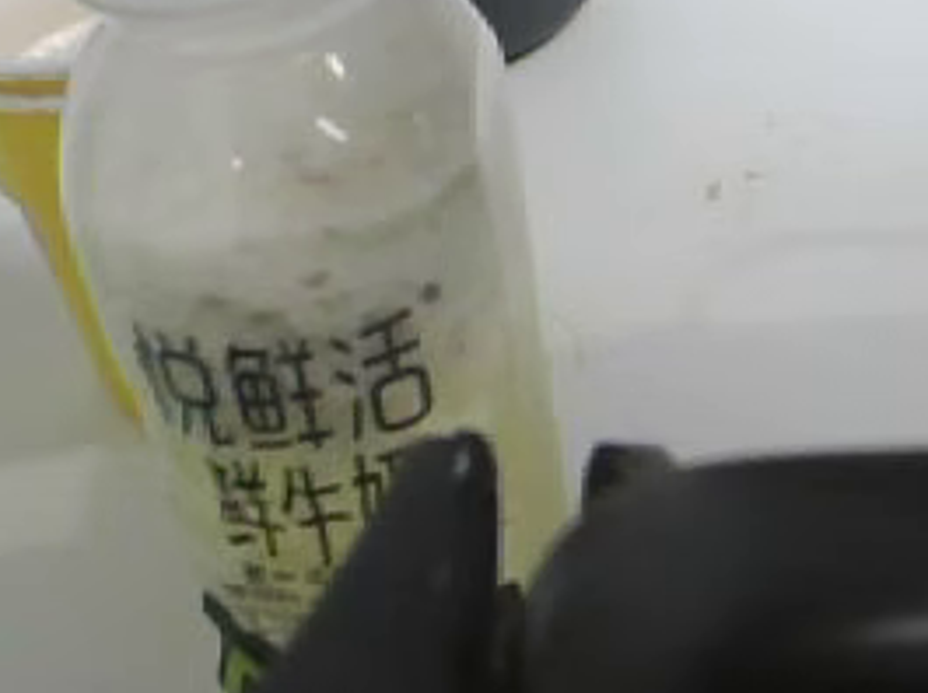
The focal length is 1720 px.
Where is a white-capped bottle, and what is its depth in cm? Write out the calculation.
Pixel: (295, 236)
Edge pixels: (74, 244), (512, 134)
Apparent size = √((512 - 74)² + (244 - 134)²) = 452 px
Real size ≈ 5.2 cm
Depth = focal length × real size / apparent size = 1720 × 5.2 / 452 = 19.8 cm
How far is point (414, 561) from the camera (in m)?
0.10
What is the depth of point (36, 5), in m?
0.30
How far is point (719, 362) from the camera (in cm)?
30.6
